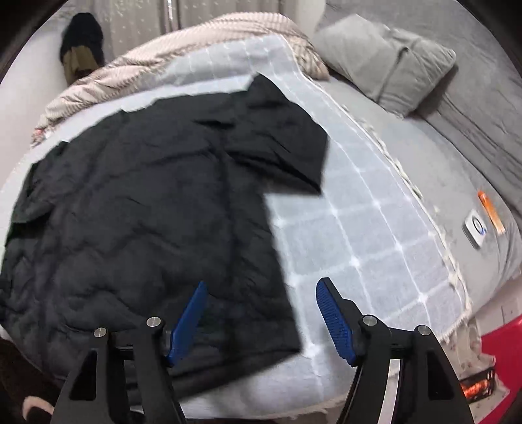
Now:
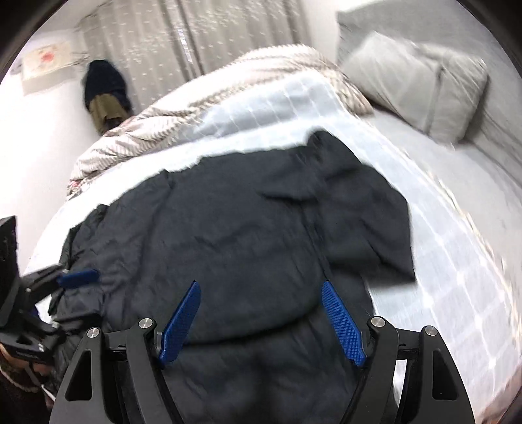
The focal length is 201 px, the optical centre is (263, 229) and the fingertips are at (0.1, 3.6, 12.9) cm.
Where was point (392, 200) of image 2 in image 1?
[308, 127]
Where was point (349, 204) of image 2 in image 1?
[263, 123]
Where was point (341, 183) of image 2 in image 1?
[261, 111]
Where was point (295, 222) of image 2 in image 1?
[214, 137]
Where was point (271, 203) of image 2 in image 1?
[200, 126]
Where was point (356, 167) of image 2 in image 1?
[280, 102]
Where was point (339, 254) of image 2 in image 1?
[241, 151]
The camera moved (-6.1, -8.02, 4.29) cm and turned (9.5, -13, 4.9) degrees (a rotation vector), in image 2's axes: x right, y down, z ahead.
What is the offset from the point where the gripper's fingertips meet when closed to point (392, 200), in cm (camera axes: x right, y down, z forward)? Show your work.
Match in image 1: (308, 127)
Lens distortion: too large to triangulate
Estimated depth: about 25.6 cm
Right of the camera: about 19.4 cm
Down from the camera: about -4.4 cm
From the fingertips = (right, down, depth) - fingertips = (19.4, -4.4, 25.6) - (0.1, 3.6, 12.9) = (19.3, -8.0, 12.7) cm
Between the fingers? no
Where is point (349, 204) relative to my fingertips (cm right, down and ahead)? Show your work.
Match in image 1: (263, 123)
Lens distortion: too large to triangulate
Estimated depth: about 24.7 cm
Right of the camera: about 11.3 cm
Down from the camera: about -3.4 cm
From the fingertips = (right, down, depth) - fingertips = (11.3, -3.4, 24.7) - (0.1, 3.6, 12.9) = (11.2, -7.0, 11.8) cm
Between the fingers? no
